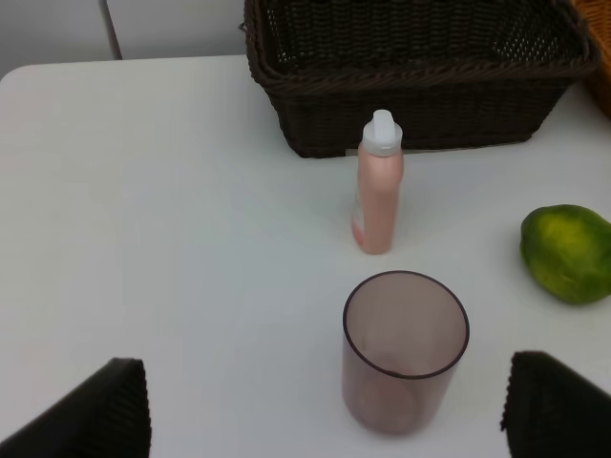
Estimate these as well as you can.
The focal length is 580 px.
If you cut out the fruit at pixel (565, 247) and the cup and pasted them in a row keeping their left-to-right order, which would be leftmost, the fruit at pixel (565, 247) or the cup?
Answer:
the cup
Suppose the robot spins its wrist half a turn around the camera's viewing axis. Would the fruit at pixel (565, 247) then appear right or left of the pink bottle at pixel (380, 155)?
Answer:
left
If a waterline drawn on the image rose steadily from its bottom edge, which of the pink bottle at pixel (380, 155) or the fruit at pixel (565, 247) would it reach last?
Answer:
the pink bottle
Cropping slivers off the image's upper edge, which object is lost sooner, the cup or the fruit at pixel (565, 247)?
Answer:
the fruit
